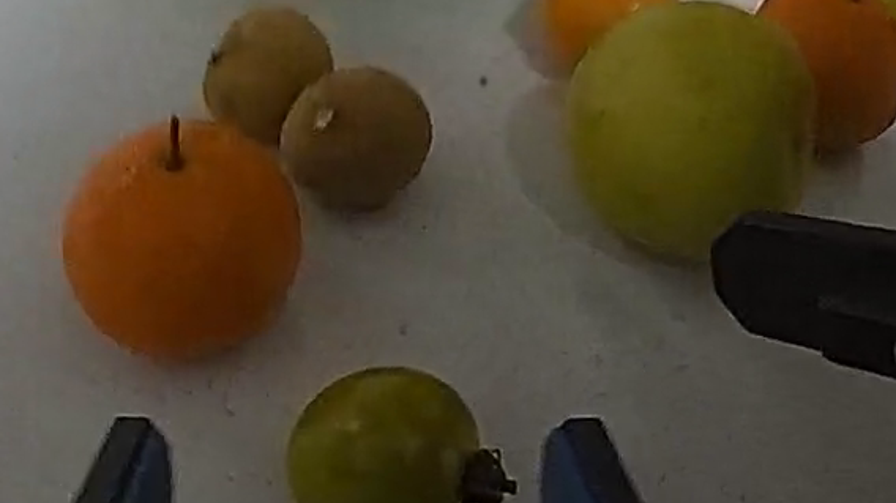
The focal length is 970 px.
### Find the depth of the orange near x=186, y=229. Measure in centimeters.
15.1 cm

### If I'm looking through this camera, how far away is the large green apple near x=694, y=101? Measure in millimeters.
166 mm

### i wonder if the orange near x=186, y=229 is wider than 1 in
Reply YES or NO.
YES

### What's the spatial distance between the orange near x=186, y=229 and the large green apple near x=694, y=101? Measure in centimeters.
9.1 cm

